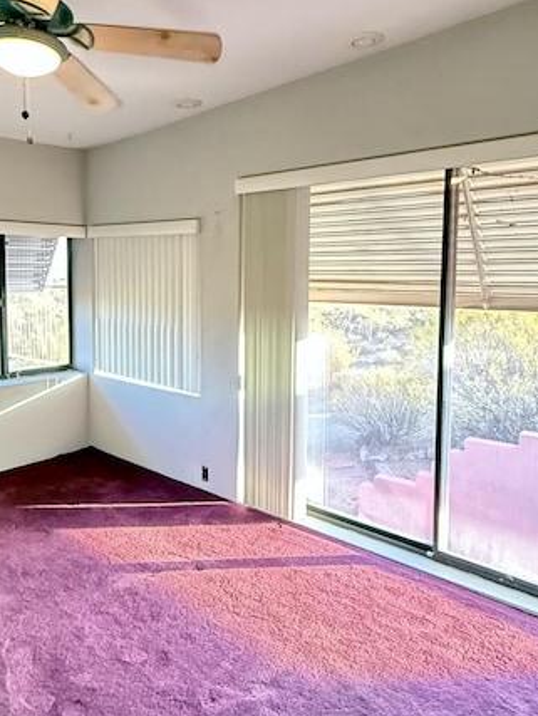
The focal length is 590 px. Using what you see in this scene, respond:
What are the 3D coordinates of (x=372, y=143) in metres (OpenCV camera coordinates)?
(0.52, -1.12, 3.09)

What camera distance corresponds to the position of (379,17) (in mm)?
2528

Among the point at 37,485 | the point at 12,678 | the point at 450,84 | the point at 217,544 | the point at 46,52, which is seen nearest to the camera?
the point at 46,52

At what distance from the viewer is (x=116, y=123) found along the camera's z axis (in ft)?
12.7

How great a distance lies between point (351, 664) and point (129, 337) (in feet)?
9.44

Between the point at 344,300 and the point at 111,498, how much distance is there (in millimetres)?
2081

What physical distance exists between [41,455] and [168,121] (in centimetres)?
280

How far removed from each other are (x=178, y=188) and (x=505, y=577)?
302 centimetres

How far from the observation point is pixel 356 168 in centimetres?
314

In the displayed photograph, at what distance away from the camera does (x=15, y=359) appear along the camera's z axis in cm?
464

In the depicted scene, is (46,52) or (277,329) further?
(277,329)

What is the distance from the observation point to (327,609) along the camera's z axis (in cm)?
290

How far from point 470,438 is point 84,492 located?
2.58 meters

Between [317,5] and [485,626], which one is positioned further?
[485,626]

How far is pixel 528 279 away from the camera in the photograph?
290 centimetres

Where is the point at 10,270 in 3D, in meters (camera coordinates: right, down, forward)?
(-2.09, -0.71, 4.50)

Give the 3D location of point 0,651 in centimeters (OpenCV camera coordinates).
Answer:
(-115, 123, 246)

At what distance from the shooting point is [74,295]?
5000 millimetres

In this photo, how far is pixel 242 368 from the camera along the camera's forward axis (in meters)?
3.80

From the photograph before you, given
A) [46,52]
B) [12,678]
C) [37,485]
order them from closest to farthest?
[46,52] → [12,678] → [37,485]

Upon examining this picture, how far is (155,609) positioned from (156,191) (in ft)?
9.10

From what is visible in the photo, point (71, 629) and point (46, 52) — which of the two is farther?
point (71, 629)

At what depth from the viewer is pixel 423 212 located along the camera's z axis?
3.11 meters
